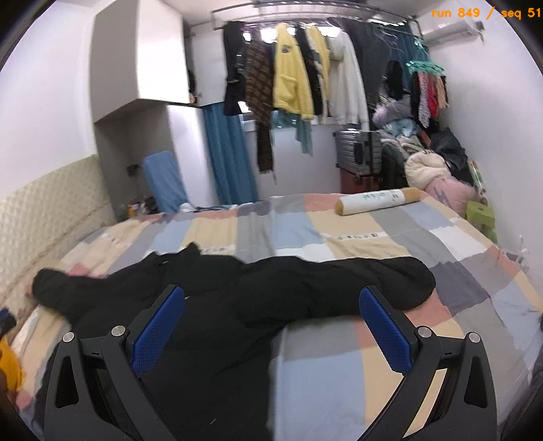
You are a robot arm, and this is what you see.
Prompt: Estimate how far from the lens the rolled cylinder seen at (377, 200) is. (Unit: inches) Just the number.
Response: 29.5

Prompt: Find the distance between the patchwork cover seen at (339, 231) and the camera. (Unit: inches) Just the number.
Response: 26.4

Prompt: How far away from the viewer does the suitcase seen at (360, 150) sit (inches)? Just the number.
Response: 62.6

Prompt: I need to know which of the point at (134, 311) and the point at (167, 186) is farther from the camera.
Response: point at (167, 186)

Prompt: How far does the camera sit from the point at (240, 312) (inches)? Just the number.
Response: 14.9

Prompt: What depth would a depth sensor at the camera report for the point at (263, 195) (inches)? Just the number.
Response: 94.1

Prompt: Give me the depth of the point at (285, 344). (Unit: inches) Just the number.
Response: 13.3

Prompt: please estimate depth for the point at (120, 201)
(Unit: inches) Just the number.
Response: 49.0

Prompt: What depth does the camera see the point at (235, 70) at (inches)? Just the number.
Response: 44.8

